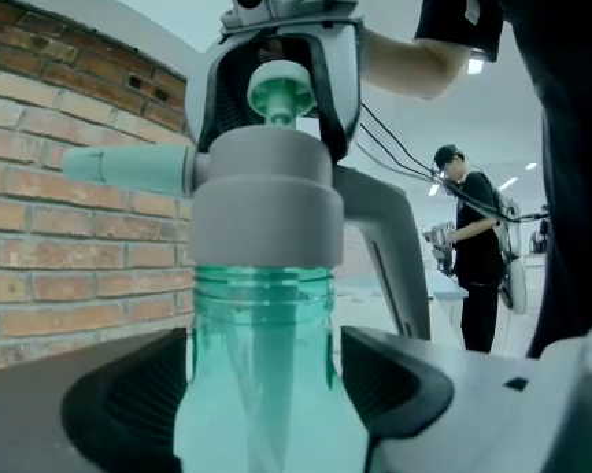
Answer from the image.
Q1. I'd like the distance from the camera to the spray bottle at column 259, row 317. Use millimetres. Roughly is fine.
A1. 60 millimeters

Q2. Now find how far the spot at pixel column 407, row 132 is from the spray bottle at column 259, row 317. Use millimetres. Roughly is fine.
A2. 3463 millimeters

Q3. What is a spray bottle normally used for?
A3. It is used to spray liquid as a mist or stream.

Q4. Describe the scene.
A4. A translucent green bottle with a grey top fills the foreground, between two dark gripper jaws. A brick wall is on the left, and part of a person in dark clothes is close by on the right. Further back, another person in a black cap and dark clothes stands holding a device.

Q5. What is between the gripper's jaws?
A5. A translucent green bottle with a grey collar and a spray nozzle is between the jaws.

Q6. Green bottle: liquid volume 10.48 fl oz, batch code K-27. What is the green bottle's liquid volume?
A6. The green bottle's liquid volume is 10.48 fl oz.

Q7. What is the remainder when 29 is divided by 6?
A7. The remainder is 5.

